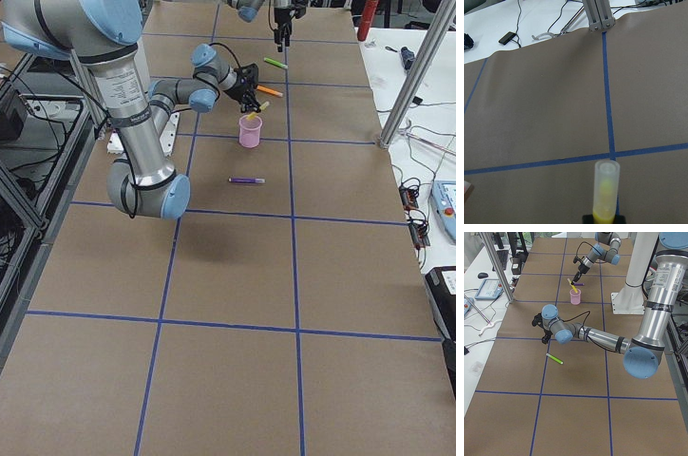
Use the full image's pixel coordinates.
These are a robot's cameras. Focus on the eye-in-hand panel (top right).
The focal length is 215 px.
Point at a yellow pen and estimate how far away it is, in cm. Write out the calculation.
Pixel: (606, 196)
Opposite edges: (594, 191), (617, 192)
Span in the image = √((617 - 594)² + (192 - 191)²) = 23 px
True span ≈ 1.8 cm
Distance = focal length × true span / span in the image = 215 × 1.8 / 23 = 16.8 cm
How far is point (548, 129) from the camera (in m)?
0.453
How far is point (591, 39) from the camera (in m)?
0.583
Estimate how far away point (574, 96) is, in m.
0.483
